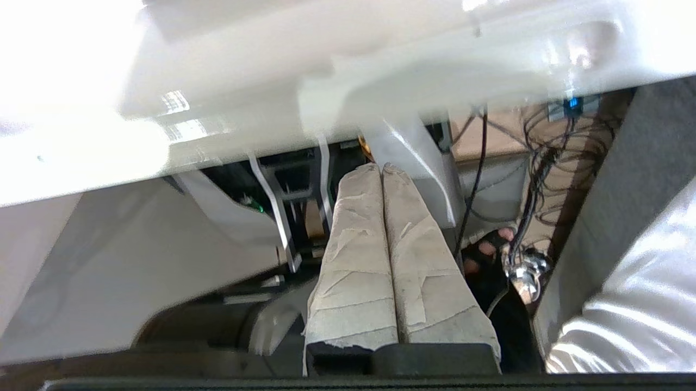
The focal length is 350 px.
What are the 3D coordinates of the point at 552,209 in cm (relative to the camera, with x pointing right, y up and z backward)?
(62.8, -4.0, -107.3)

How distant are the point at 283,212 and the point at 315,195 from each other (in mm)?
78

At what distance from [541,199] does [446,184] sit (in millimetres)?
548

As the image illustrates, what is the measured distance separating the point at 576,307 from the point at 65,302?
1.281m

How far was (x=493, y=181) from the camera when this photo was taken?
0.962 m

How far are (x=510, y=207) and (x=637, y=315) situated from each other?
418mm

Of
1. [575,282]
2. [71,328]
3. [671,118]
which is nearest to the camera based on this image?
[671,118]

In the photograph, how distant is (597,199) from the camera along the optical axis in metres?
0.832

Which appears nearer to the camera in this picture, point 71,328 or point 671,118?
point 671,118

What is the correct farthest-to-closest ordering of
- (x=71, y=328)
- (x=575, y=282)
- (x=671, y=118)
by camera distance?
(x=575, y=282) → (x=71, y=328) → (x=671, y=118)

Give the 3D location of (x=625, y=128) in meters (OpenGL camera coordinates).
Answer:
(0.549, 0.135, -0.685)

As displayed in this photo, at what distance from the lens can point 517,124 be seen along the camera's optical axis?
2.687 ft

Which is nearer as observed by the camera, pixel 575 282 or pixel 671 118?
pixel 671 118

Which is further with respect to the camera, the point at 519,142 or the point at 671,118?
the point at 519,142

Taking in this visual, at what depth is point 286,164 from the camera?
0.661 m

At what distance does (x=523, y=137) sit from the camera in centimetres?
84.8

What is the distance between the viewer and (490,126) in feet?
2.733

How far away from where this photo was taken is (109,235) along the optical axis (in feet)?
2.739

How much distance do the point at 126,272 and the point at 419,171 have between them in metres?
0.754

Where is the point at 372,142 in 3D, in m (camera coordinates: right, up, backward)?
(0.039, 0.088, -0.570)

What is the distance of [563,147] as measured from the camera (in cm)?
86.7

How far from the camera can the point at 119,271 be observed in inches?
33.34

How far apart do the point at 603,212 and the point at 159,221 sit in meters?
1.104
